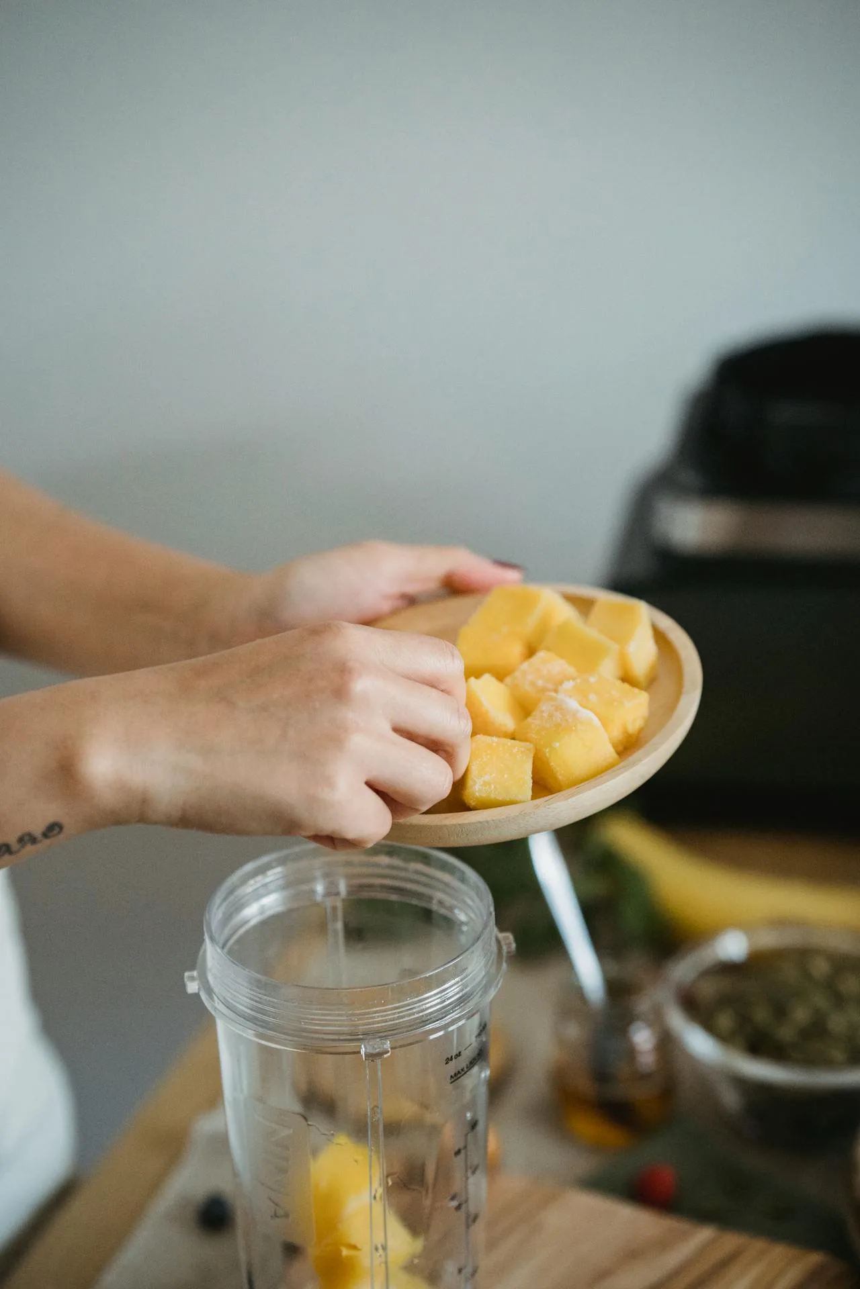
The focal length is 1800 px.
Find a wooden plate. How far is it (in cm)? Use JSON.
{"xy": [590, 793], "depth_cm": 64.0}
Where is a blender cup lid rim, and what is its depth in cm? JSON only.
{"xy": [365, 1000], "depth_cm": 62.8}
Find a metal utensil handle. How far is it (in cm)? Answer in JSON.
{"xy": [568, 914], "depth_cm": 95.9}
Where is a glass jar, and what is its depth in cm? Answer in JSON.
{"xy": [613, 1060], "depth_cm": 92.6}
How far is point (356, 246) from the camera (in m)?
1.30
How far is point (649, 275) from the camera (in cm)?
131.8
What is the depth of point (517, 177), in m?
1.27
